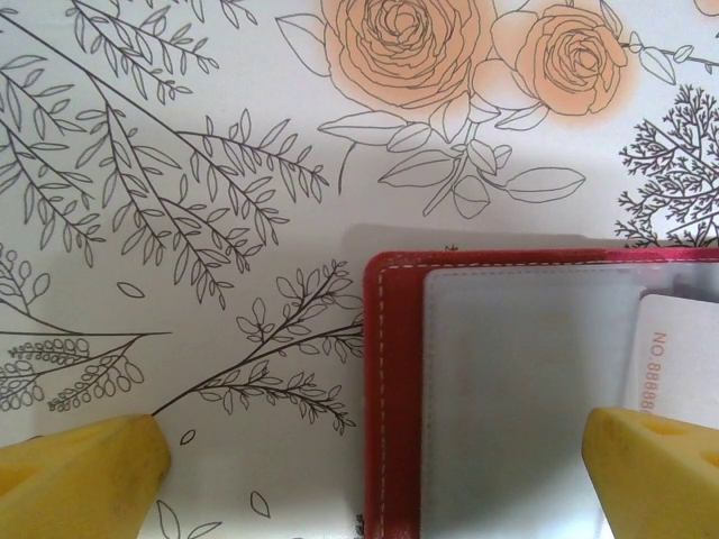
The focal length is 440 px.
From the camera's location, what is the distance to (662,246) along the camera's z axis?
0.358 feet

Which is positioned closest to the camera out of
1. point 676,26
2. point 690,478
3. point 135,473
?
point 690,478

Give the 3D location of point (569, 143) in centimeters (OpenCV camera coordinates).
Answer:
(5.0, -3.1, 10.5)

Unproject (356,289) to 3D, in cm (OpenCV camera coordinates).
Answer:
(-0.2, 0.4, 9.9)

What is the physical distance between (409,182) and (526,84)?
0.037m

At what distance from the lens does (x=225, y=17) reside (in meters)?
0.093

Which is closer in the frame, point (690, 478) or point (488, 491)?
point (690, 478)

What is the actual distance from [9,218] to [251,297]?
5.1 cm

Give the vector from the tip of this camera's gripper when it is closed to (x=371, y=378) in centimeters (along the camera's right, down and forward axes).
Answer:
(0.0, -1.0, 0.4)

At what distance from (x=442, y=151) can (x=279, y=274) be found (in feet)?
0.152

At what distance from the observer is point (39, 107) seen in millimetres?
88

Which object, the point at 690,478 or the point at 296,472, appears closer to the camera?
the point at 690,478

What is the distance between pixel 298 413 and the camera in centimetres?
9.8

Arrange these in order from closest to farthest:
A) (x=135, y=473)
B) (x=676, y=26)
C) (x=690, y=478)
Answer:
(x=690, y=478)
(x=135, y=473)
(x=676, y=26)

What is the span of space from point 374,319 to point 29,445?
68 millimetres

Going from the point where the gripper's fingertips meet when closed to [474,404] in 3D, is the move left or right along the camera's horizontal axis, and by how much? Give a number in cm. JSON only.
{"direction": "right", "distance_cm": 2.3}

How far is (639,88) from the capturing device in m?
0.107

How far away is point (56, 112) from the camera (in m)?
0.089

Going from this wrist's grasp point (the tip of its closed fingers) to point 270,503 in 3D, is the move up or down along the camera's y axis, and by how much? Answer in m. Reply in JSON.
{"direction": "down", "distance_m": 0.018}

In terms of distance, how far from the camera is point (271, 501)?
9.7cm

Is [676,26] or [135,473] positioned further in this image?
[676,26]

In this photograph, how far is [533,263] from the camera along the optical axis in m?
0.099

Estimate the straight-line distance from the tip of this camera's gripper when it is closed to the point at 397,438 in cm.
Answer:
0.8

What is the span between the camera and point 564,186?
0.345 ft

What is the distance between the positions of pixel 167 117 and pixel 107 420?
6.4 cm

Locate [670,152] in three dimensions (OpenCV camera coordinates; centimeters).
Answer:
(7.7, -3.0, 10.9)

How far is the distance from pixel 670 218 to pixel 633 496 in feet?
0.226
